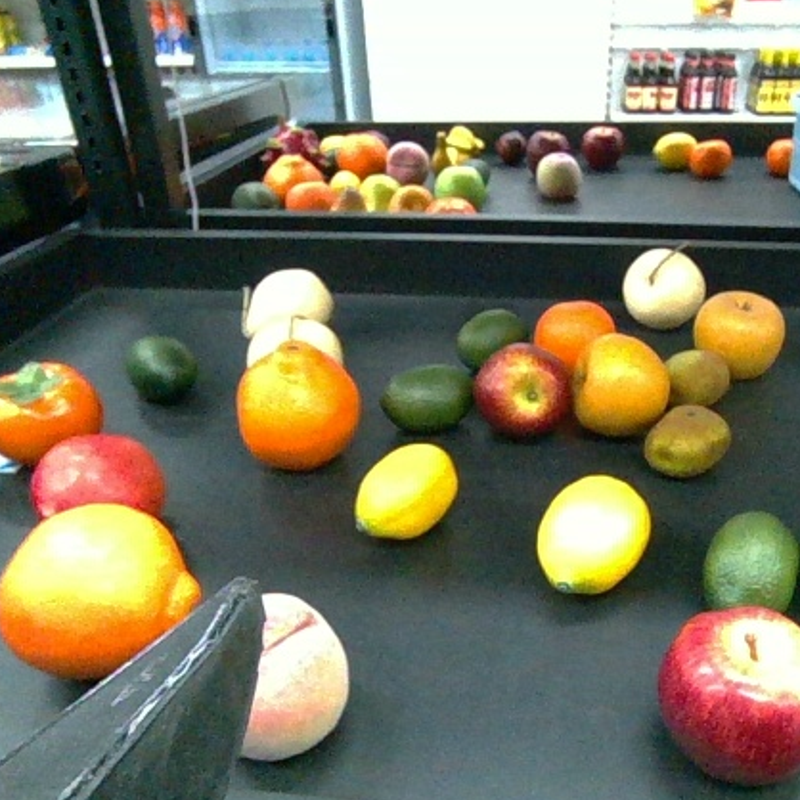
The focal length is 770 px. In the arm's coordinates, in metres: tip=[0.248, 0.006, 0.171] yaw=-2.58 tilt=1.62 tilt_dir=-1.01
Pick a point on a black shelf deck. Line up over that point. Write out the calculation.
Black shelf deck: at (469, 726)
Spot straight below the gripper: below the image
Offset right in the image ≈ -0.035 m
Offset up in the image ≈ 0.215 m
Image right, in the arm's axes = (cos(yaw), sin(yaw)) = (cos(-2.58), sin(-2.58)) = (-0.846, -0.533)
Image up, in the arm's axes = (-sin(yaw), cos(yaw)) = (0.533, -0.846)
Move = offset right · image right + offset up · image up = -0.035 · (-0.846, -0.533) + 0.215 · (0.533, -0.846) = (0.144, -0.163) m
Target = tip + move = (0.248, 0.006) + (0.144, -0.163) = (0.392, -0.157) m
Length of the move = √(0.144² + (-0.163)²) = 0.217 m
Lined up before the move (within 0.02 m)? 0.217 ≥ 0.02, so no
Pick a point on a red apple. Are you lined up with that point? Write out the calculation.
Red apple: at (749, 693)
Spot straight below the gripper: below the image
Offset right in the image ≈ 0.097 m
Offset up in the image ≈ 0.173 m
Image right, in the arm's axes = (cos(yaw), sin(yaw)) = (cos(-2.58), sin(-2.58)) = (-0.846, -0.533)
Image up, in the arm's axes = (-sin(yaw), cos(yaw)) = (0.533, -0.846)
Move = offset right · image right + offset up · image up = 0.097 · (-0.846, -0.533) + 0.173 · (0.533, -0.846) = (0.010, -0.198) m
Target = tip + move = (0.248, 0.006) + (0.010, -0.198) = (0.258, -0.192) m
Length of the move = √(0.010² + (-0.198)²) = 0.198 m
Lined up (within 0.02 m)? 0.198 ≥ 0.02, so no
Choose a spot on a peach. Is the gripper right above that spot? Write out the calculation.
Peach: at (291, 676)
Spot straight below the gripper: below the image
Offset right in the image ≈ -0.114 m
Offset up in the image ≈ 0.189 m
Image right, in the arm's axes = (cos(yaw), sin(yaw)) = (cos(-2.58), sin(-2.58)) = (-0.846, -0.533)
Image up, in the arm's axes = (-sin(yaw), cos(yaw)) = (0.533, -0.846)
Move = offset right · image right + offset up · image up = -0.114 · (-0.846, -0.533) + 0.189 · (0.533, -0.846) = (0.197, -0.099) m
Target = tip + move = (0.248, 0.006) + (0.197, -0.099) = (0.445, -0.093) m
Length of the move = √(0.197² + (-0.099)²) = 0.220 m
Lined up (within 0.02 m)? 0.220 ≥ 0.02, so no
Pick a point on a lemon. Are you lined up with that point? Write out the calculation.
Lemon: at (596, 533)
Spot straight below the gripper: below the image
Offset right in the image ≈ 0.044 m
Offset up in the image ≈ 0.326 m
Image right, in the arm's axes = (cos(yaw), sin(yaw)) = (cos(-2.58), sin(-2.58)) = (-0.846, -0.533)
Image up, in the arm's axes = (-sin(yaw), cos(yaw)) = (0.533, -0.846)
Move = offset right · image right + offset up · image up = 0.044 · (-0.846, -0.533) + 0.326 · (0.533, -0.846) = (0.137, -0.299) m
Target = tip + move = (0.248, 0.006) + (0.137, -0.299) = (0.385, -0.293) m
Length of the move = √(0.137² + (-0.299)²) = 0.329 m
Lined up (within 0.02 m)? 0.329 ≥ 0.02, so no
